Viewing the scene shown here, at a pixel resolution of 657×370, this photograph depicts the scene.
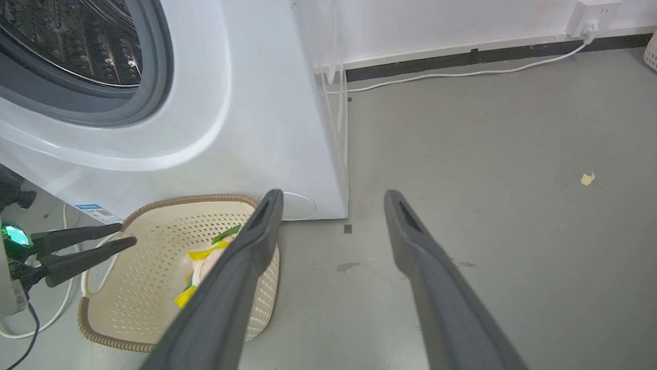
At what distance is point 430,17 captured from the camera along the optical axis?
684 millimetres

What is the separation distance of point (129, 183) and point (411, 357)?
574mm

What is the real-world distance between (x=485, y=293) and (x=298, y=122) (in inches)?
16.53

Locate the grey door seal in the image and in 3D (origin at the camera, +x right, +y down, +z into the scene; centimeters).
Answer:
(153, 76), at (-21.1, -13.0, 29.2)

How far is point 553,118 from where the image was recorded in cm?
60.8

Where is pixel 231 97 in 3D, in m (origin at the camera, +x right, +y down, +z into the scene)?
(-0.114, -0.102, 0.290)

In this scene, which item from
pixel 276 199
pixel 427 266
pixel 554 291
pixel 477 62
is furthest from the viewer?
pixel 477 62

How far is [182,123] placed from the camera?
353 millimetres

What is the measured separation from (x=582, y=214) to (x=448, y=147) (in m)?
0.290

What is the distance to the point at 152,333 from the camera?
0.445m

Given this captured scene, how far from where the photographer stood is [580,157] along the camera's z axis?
534mm

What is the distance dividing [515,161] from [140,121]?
2.389 ft

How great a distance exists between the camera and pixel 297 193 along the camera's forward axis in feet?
1.482

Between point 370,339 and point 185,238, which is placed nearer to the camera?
point 370,339

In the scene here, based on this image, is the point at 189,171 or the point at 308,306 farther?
the point at 308,306

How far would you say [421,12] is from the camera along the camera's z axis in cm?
67.5

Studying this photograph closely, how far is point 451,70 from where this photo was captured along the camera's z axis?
0.779 m

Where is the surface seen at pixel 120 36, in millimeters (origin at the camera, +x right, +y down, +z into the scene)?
(-361, -257, 410)
